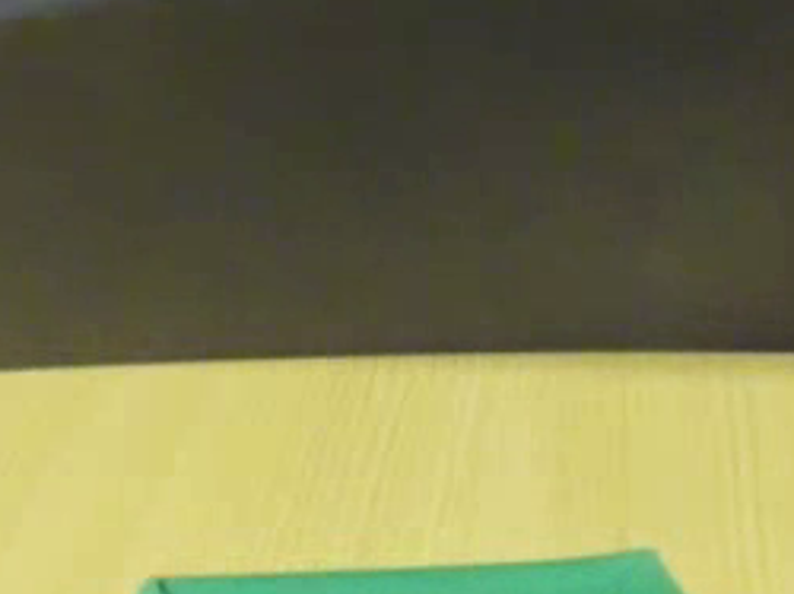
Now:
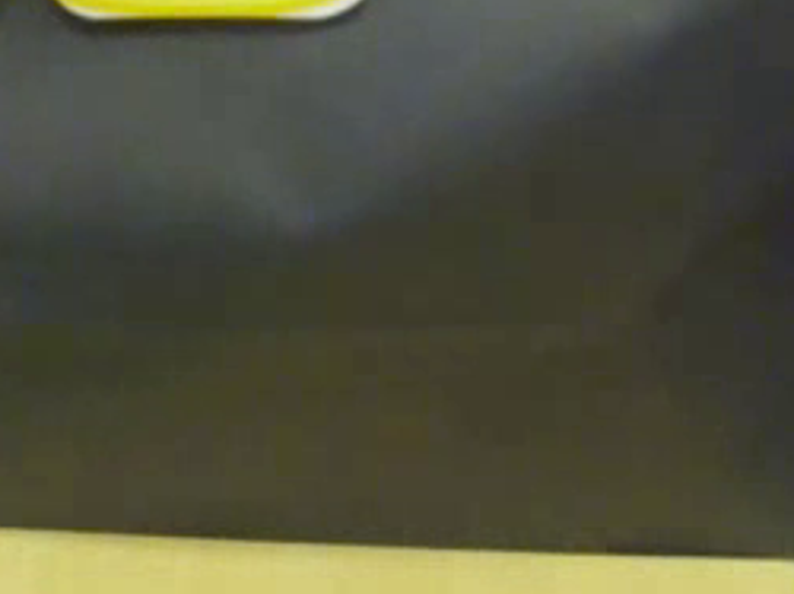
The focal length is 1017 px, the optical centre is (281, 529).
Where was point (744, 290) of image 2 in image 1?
out of view
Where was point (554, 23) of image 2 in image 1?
out of view
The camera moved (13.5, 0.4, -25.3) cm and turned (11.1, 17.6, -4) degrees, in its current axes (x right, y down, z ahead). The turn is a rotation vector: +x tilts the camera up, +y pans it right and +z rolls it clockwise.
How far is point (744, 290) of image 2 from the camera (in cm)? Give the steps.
In image 1: out of view, so can't triangulate
Estimated depth ≈ 47.4 cm
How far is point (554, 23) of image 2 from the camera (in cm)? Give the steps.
In image 1: out of view, so can't triangulate
Estimated depth ≈ 38.9 cm
